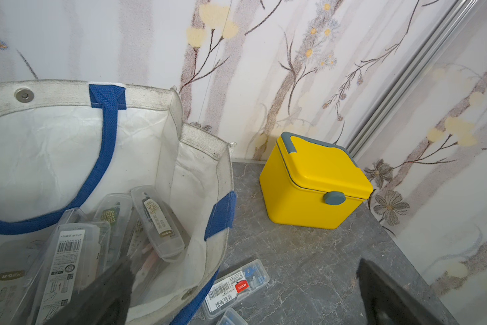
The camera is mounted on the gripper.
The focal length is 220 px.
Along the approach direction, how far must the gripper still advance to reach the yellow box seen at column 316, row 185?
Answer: 11.8 in from the fingertips.
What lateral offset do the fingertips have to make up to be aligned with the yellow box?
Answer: Estimate: 5.6 in right.
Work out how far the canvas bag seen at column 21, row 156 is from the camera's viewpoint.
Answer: It's 9.6 in away.
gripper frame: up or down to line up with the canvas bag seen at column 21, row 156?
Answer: To aim directly at the canvas bag seen at column 21, row 156, the end effector must shift, in its own frame, down.
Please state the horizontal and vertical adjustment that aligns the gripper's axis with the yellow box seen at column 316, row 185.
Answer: To line the gripper up with the yellow box seen at column 316, row 185 in its own frame, it should move 5.6 in right and 7.2 in down.
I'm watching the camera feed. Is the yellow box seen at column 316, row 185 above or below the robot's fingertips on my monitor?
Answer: The yellow box seen at column 316, row 185 appears above the robot's fingertips in the photo.
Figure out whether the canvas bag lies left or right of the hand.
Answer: The answer is left.
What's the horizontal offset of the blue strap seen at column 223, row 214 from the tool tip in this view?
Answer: Estimate: 0.8 in left.
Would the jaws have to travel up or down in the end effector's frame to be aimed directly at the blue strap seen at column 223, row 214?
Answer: For pointing at the blue strap seen at column 223, row 214, the required vertical shift in the tool frame is down.
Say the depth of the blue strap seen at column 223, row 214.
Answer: The blue strap seen at column 223, row 214 sits about 8.3 in away.
